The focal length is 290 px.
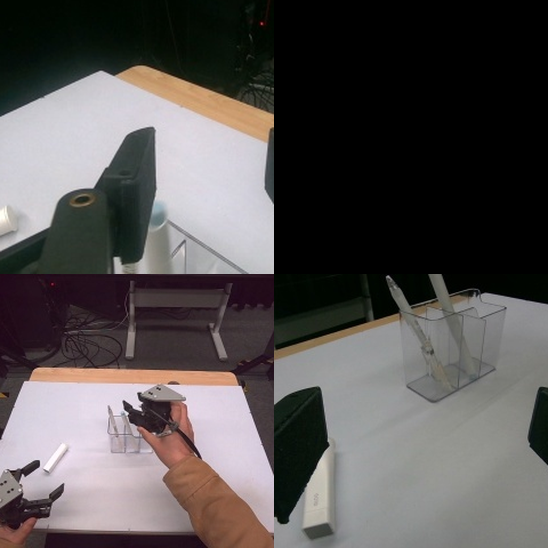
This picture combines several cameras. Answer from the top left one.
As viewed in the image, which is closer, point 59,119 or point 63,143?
point 63,143

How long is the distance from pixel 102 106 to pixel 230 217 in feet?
0.891

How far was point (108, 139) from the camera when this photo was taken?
1.326 feet

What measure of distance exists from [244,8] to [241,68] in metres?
0.348

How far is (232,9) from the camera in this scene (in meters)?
1.381

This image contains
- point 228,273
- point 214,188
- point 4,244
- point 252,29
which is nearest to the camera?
point 228,273

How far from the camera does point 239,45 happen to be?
1.545 meters

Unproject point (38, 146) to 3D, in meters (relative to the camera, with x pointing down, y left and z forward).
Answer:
(0.012, 0.129, 0.405)

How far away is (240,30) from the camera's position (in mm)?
1504

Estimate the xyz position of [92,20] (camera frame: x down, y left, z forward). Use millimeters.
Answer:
(-394, 146, 985)

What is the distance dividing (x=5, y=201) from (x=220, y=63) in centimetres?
146.5

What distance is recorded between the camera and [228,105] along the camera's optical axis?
1.548 ft

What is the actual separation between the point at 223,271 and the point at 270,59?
2016 millimetres

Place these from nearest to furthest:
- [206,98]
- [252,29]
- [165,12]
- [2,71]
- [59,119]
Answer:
[59,119], [206,98], [2,71], [165,12], [252,29]

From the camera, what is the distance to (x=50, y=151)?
1.297 feet

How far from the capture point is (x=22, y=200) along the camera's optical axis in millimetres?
335

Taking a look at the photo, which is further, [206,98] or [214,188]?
[206,98]

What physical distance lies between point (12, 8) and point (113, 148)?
568mm

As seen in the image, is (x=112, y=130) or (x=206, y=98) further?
(x=206, y=98)

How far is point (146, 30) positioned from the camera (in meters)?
1.292

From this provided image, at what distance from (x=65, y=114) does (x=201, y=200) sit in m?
0.258

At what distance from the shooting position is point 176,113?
439 mm

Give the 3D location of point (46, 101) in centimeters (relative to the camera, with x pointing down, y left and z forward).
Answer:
(-5.9, 14.6, 49.5)
